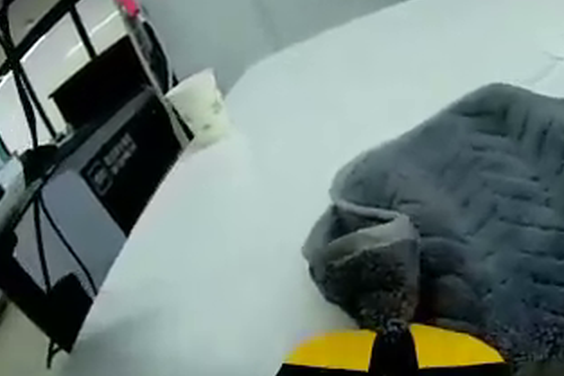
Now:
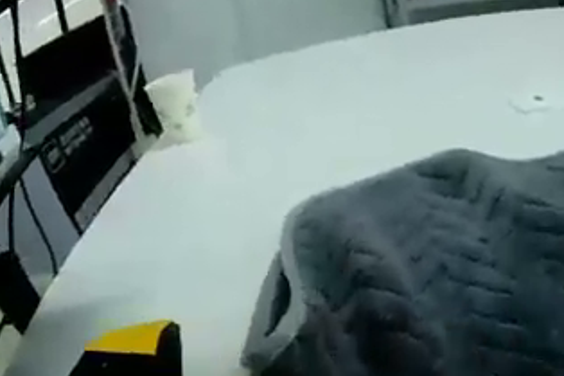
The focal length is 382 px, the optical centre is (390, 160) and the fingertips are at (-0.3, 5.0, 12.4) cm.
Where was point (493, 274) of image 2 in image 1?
[547, 212]
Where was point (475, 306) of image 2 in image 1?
[529, 245]
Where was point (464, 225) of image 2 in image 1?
[513, 164]
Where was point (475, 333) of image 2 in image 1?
[530, 272]
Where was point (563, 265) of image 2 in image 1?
out of view
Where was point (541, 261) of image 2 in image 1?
out of view
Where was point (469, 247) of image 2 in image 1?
[521, 187]
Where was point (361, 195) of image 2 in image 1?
[407, 146]
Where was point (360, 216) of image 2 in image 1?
[406, 169]
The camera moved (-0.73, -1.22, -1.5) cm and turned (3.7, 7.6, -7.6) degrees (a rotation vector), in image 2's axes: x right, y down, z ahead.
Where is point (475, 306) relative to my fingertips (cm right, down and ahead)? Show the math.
Match in image 1: (529, 245)
Lens distortion: too large to triangulate
Depth by eye ~ 15.9 cm
Right of the camera ~ 3.8 cm
Down from the camera ~ 6.5 cm
Offset = (right, down, depth) - fingertips = (3.8, 6.5, 15.9) - (-0.3, 5.0, 12.4) = (4.1, 1.5, 3.5) cm
Is that point where the fingertips would close? no
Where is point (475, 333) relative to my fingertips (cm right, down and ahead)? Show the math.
Match in image 1: (530, 272)
Lens distortion: too large to triangulate
Depth by eye ~ 14.5 cm
Right of the camera ~ 3.5 cm
Down from the camera ~ 7.2 cm
Offset = (right, down, depth) - fingertips = (3.5, 7.2, 14.5) - (-0.3, 5.0, 12.4) = (3.8, 2.2, 2.1) cm
Is that point where the fingertips would close? no
